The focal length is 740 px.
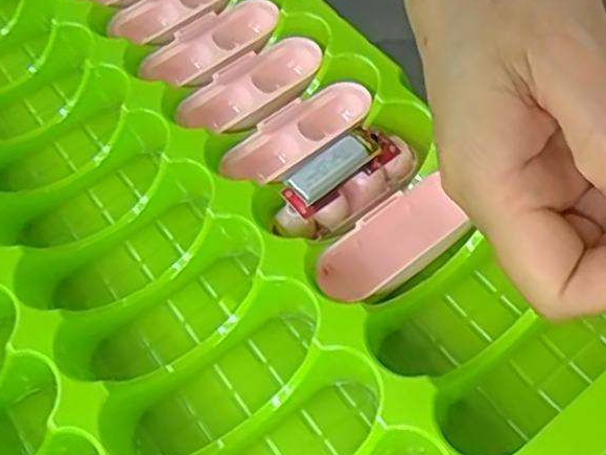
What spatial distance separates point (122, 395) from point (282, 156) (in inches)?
3.94

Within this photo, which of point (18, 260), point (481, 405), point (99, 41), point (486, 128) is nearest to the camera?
point (486, 128)

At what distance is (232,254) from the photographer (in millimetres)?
267

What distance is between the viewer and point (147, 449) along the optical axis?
23.7 cm

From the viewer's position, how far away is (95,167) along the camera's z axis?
0.949 feet

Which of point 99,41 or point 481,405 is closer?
point 481,405

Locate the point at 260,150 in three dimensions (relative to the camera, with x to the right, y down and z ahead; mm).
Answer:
(-15, -29, 276)

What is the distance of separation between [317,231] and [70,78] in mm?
138

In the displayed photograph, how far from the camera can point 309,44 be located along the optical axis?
0.297m

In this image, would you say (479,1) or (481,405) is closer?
(479,1)

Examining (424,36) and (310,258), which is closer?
(424,36)

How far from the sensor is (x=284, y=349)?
24.8 cm

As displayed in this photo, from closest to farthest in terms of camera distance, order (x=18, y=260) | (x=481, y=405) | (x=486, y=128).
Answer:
(x=486, y=128) → (x=481, y=405) → (x=18, y=260)

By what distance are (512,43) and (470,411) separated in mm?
113

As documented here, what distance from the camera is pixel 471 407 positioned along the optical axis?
8.93 inches

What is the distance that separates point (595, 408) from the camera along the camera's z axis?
0.645 feet

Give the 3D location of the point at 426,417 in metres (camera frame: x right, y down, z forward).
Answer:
(0.035, 0.053, 0.205)

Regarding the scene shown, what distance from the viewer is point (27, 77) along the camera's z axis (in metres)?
0.314

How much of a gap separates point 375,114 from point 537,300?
0.110 m

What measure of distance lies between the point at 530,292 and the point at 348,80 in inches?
5.16

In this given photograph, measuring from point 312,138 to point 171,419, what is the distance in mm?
109

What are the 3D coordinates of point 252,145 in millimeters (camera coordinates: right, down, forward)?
(-18, -31, 276)

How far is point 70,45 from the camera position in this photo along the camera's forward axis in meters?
0.313
